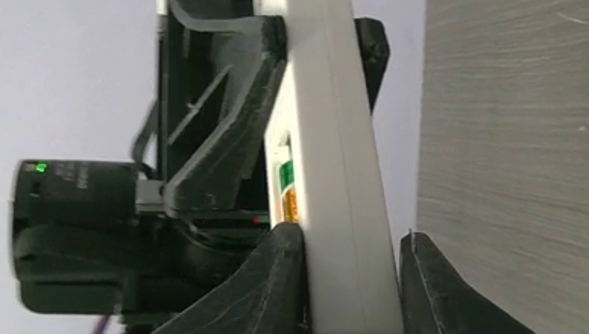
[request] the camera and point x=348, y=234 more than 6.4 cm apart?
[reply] Yep
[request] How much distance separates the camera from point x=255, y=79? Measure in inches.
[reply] 6.6 in
